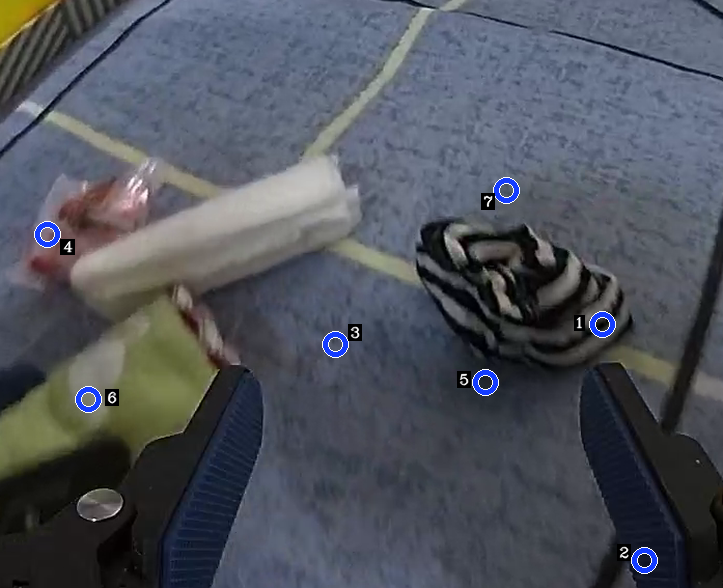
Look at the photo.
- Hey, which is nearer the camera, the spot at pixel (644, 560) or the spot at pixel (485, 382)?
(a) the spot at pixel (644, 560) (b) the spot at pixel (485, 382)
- a
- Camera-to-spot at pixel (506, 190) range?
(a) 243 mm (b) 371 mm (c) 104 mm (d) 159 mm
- a
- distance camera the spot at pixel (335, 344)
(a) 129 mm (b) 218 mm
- b
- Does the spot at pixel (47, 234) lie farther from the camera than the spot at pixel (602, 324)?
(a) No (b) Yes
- b
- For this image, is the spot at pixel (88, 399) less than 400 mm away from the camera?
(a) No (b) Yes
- b
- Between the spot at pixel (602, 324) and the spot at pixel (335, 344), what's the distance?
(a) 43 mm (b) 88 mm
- b
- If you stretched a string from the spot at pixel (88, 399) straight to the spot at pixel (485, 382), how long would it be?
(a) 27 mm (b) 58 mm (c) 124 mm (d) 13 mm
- c
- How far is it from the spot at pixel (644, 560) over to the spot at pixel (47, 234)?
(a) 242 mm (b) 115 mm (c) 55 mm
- a
